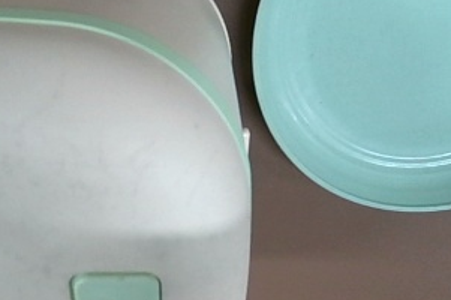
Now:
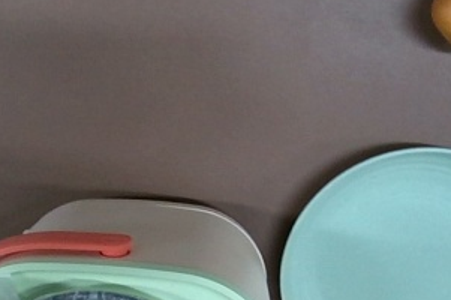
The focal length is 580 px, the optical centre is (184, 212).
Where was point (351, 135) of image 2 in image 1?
out of view
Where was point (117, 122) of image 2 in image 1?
out of view
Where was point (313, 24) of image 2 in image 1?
out of view
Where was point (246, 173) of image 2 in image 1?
out of view
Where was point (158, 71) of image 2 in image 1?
out of view
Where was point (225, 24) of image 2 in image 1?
out of view
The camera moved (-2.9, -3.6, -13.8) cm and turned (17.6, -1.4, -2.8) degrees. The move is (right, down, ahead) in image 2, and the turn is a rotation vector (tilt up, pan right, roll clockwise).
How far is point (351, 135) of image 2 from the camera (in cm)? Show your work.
In image 1: out of view, so can't triangulate
Depth ≈ 42.7 cm
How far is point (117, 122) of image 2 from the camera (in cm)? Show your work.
In image 1: out of view, so can't triangulate
Depth ≈ 44.0 cm
